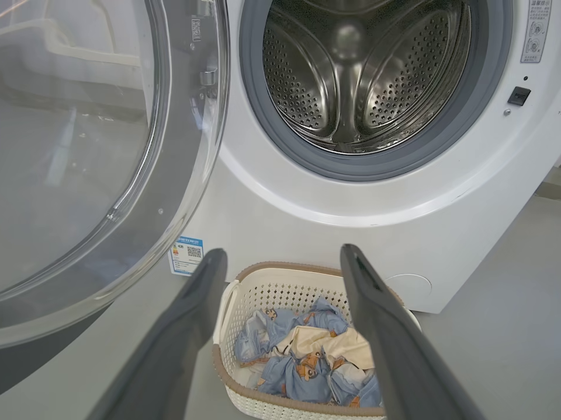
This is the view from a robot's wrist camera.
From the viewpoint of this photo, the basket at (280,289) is 20.1 inches away.
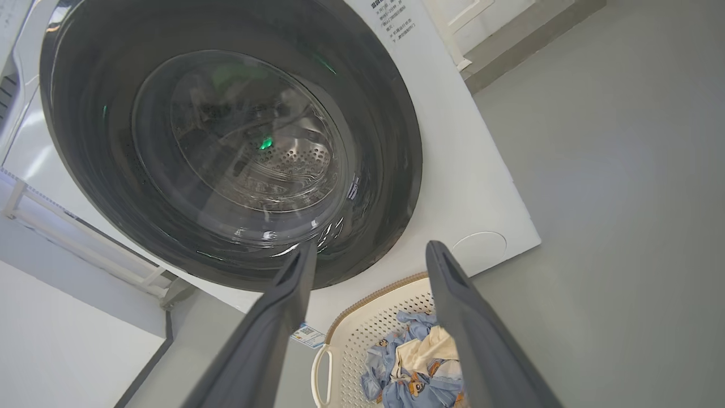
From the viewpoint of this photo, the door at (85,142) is 13.0 inches away.
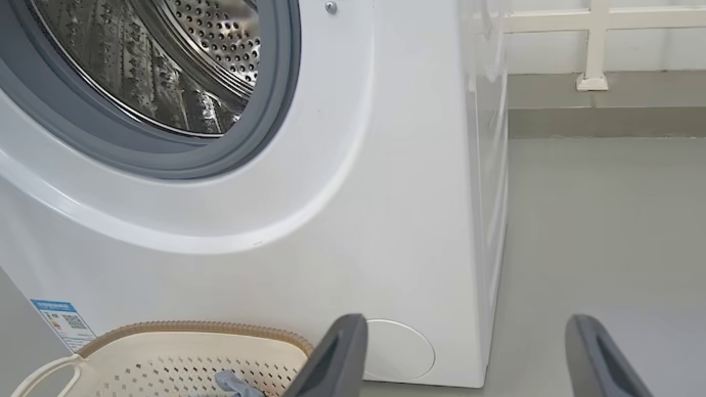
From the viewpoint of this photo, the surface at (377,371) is 22.5 inches away.
